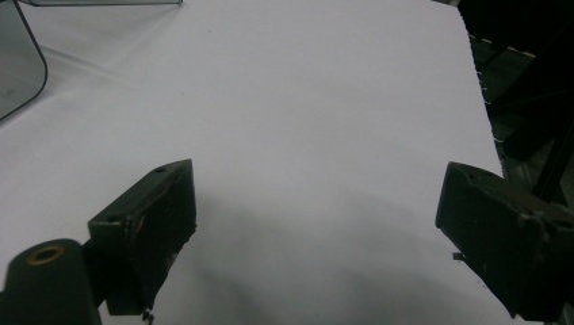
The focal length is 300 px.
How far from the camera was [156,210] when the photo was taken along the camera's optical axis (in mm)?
70

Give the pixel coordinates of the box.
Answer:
(16,61)

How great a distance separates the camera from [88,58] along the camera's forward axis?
0.571ft

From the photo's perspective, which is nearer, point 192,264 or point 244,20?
point 192,264

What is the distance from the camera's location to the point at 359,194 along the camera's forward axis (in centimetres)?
14.8

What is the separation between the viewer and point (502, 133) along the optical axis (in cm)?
137.5

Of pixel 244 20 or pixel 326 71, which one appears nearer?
pixel 326 71

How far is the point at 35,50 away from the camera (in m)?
0.137

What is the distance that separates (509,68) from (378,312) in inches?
90.23

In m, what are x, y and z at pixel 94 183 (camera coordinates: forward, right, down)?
(0.125, -0.082, 0.009)

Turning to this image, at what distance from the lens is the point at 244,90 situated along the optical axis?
18.2cm

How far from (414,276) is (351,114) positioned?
0.101 meters

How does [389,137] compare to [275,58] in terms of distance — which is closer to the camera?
[389,137]

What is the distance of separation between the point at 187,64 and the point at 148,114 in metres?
0.051

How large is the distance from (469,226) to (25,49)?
0.621 feet

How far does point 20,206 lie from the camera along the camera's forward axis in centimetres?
11.4

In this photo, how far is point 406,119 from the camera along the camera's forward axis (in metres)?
0.194

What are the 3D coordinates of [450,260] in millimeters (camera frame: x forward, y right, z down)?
(134, 75, 45)
